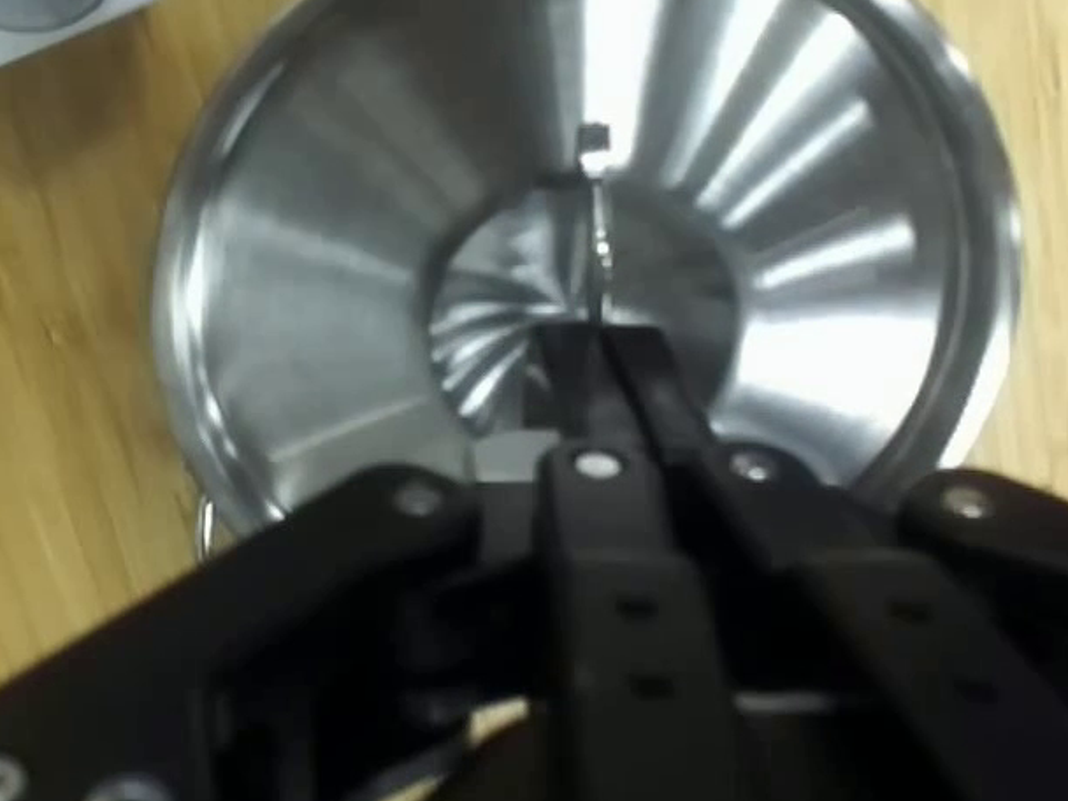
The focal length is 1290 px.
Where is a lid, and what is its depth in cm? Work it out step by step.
Pixel: (343, 216)
Opposite edges: (161, 225), (1009, 167)
Size in the image = √((1009 - 161)² + (225 - 167)²) = 850 px
True size ≈ 11.5 cm
Depth = focal length · true size / size in the image = 1290 · 11.5 / 850 = 17.5 cm
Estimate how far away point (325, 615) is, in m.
0.104
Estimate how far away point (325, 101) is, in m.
0.174
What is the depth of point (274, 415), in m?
0.184
